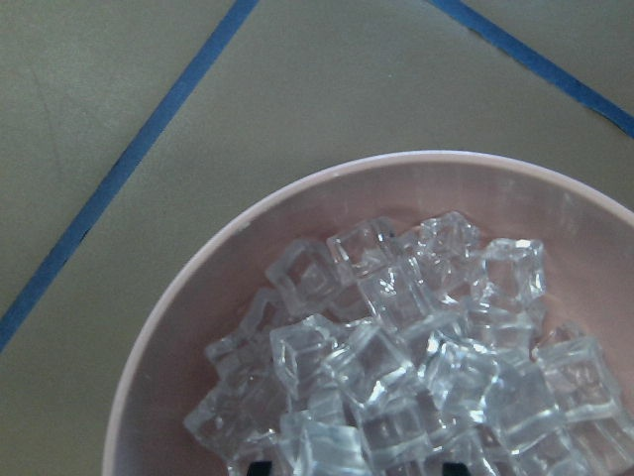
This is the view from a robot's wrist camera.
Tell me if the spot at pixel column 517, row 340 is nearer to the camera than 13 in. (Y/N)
Y

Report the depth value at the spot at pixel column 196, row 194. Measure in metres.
0.241 m

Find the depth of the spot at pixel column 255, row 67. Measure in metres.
0.245 m

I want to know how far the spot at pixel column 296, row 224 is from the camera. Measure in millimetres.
166 mm

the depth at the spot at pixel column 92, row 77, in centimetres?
24.6 cm

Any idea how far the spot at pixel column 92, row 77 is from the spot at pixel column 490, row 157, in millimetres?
212 mm

